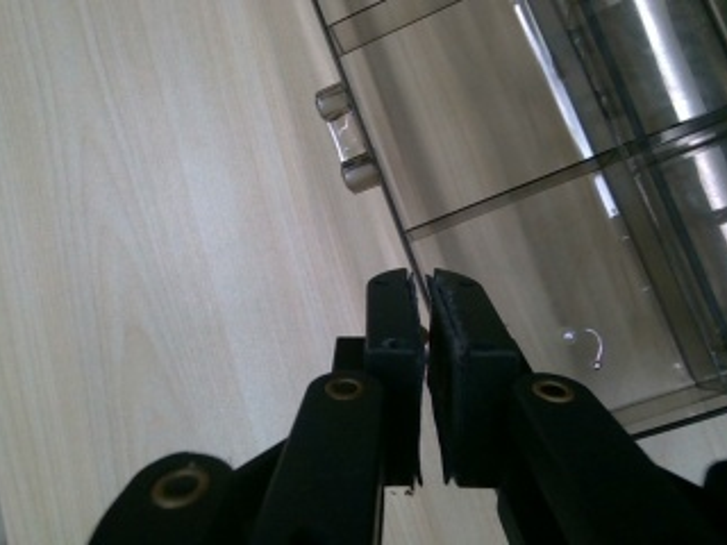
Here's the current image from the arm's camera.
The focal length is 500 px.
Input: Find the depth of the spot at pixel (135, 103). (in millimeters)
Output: 209 millimeters from the camera.
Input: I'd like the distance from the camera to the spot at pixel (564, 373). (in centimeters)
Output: Looks like 18.2 centimeters.
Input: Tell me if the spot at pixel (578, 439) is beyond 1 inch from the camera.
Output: Yep.
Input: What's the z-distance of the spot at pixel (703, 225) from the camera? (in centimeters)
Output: Approximately 18.3 centimeters.
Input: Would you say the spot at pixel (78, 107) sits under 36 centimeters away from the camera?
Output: Yep.
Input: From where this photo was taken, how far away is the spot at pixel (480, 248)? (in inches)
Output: It's 7.5 inches away.
